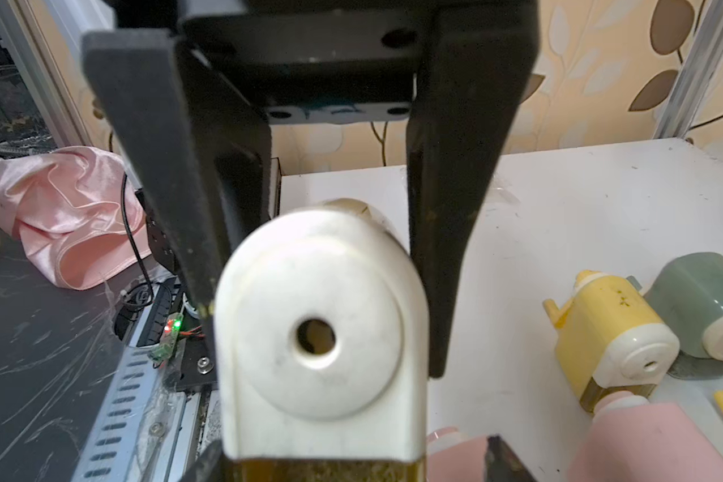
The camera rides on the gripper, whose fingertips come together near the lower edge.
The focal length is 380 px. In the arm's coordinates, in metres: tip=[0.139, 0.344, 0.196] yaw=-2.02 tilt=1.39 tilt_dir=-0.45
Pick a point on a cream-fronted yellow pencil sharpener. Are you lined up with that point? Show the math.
Cream-fronted yellow pencil sharpener: pixel (619, 346)
Where the gripper would land, going straight down: (361, 466)
Error right in the picture ≈ 0.173 m
Error up in the picture ≈ 0.128 m
Picture right, in the arm's axes = (cos(yaw), sin(yaw)) = (cos(-2.02), sin(-2.02)) = (-0.434, -0.901)
Picture up, in the arm's axes = (-sin(yaw), cos(yaw)) = (0.901, -0.434)
Move = error right × picture right + error up × picture up = 0.173 × (-0.434, -0.901) + 0.128 × (0.901, -0.434) = (0.040, -0.211) m
Goal = tip + move = (0.139, 0.344) + (0.040, -0.211) = (0.179, 0.133) m
Length of the move = √(0.040² + (-0.211)²) = 0.215 m
Lined up (within 0.02 m)? 0.215 ≥ 0.02, so no
